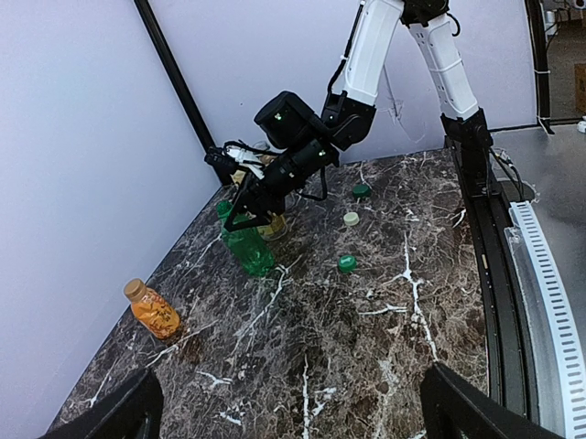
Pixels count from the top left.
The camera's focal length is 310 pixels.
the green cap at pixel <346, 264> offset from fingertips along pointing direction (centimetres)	37.4
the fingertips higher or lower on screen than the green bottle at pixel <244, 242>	lower
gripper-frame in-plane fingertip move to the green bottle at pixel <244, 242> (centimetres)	left: 7.4; down: 16.4
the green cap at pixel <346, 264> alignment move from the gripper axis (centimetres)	right: 9.6; down: 18.6
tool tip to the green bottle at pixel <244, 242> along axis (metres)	0.409
